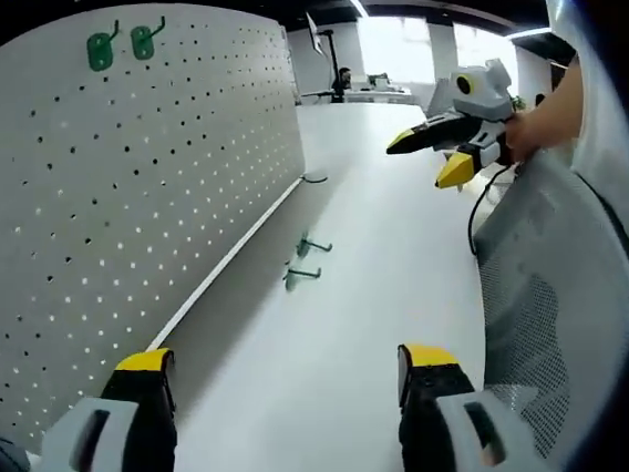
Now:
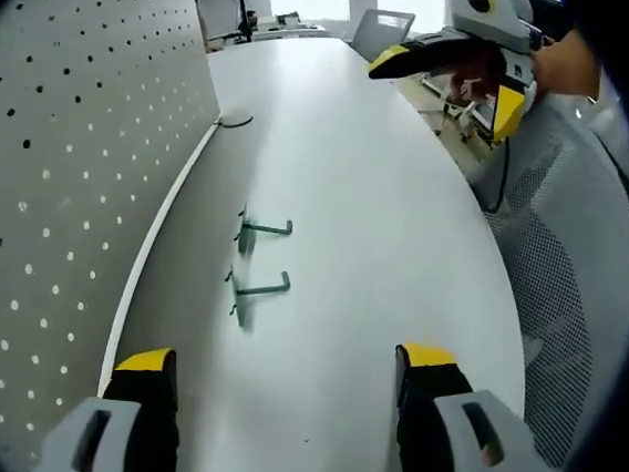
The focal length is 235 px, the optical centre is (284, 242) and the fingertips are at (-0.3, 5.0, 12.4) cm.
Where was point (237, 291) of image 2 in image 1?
[290, 270]
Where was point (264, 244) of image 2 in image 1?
[313, 253]
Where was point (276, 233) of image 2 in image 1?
[321, 249]
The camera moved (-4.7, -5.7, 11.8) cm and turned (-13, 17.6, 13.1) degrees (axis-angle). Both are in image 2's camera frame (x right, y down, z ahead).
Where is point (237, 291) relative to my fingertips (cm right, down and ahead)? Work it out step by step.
In image 1: (290, 270)
Lens distortion: small
With the camera's turn undone = (290, 270) rotated by (13, -17.6, -13.1) degrees = (217, 223)
Shift in y = 223 - 291 = -68 px
Pixels from centre = 223 - 242 = -19 px
Depth = (focal length * move down - pixels from centre * move ahead) / shift = (235 * (-5.7) - (-19) * 11.8) / (-68) = (-1339.5 - (-224.2)) / (-68) = -1115.3 / (-68) = 16.4 cm
Right of the camera ~ -3.4 cm
Down from the camera ~ 3.6 cm
Offset = (right, down, depth) - fingertips = (-3.4, 3.6, 16.4) - (-0.3, 5.0, 12.4) = (-3.1, -1.4, 4.0) cm
Between the fingers? no
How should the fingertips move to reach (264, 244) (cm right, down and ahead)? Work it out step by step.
In image 1: (313, 253)
Lens distortion: small
With the camera's turn undone = (313, 253) rotated by (13, -17.6, -13.1) degrees = (236, 200)
Shift in y = 200 - 244 = -44 px
Pixels from centre = 200 - 242 = -42 px
Depth = (focal length * move down - pixels from centre * move ahead) / shift = (235 * (-5.7) - (-42) * 11.8) / (-44) = (-1339.5 - (-495.6)) / (-44) = -843.9 / (-44) = 19.2 cm
Right of the camera = (x - centre x) * depth / focal length = (264 - 284) * 19.2 / 235 = -1.6 cm
Down from the camera = (y - centre y) * depth / focal length = (244 - 242) * 19.2 / 235 = 0.2 cm
Offset = (right, down, depth) - fingertips = (-1.6, 0.2, 19.2) - (-0.3, 5.0, 12.4) = (-1.3, -4.8, 6.8) cm
Between the fingers? no
